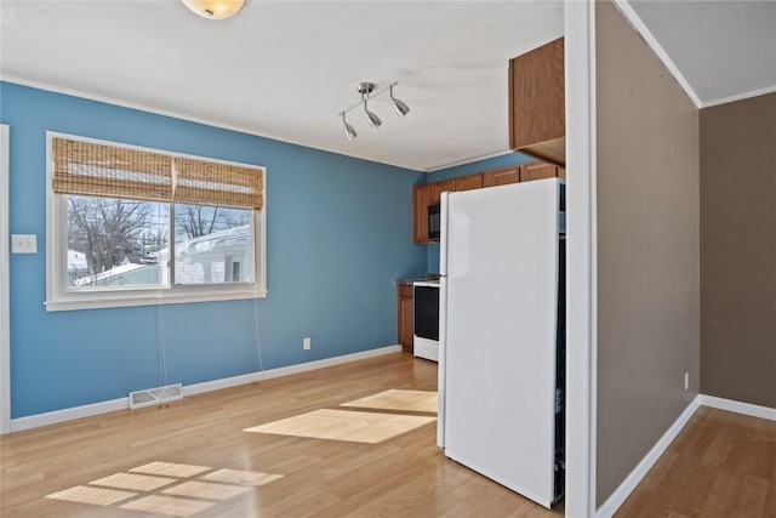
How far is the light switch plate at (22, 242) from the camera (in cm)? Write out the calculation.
Endpoints: (10, 244), (37, 244)
Actual size ≈ 18.1 cm
Size in the image = 37 − 10 = 27 px
Focal length ≈ 400 px
Depth = focal length × actual size / size in the image = 400 × 18.1 / 27 = 268.1 cm
